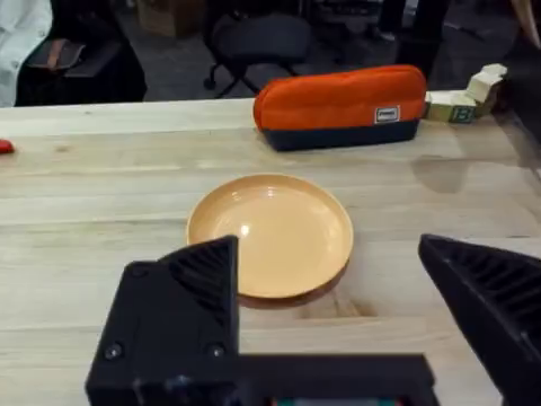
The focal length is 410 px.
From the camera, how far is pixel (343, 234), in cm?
46.1cm

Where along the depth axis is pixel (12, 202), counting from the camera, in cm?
50.1cm

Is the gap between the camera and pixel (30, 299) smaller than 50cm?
yes

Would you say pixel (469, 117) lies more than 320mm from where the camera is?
yes

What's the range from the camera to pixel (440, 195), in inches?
20.5in

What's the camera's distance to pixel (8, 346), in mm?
365mm

